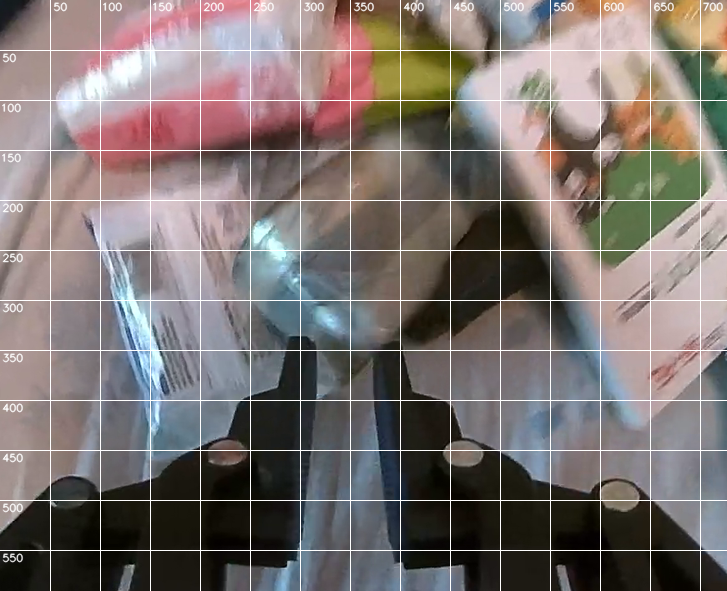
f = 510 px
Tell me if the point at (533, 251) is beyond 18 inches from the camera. No.
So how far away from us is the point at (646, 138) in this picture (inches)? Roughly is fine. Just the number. 7
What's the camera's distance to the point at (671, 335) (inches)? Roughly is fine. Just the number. 7
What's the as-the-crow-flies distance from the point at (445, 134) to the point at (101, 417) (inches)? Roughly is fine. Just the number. 8
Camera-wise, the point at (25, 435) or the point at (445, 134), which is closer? point at (25, 435)
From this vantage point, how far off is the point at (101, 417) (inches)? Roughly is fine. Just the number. 7
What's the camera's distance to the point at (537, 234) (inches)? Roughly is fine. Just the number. 7
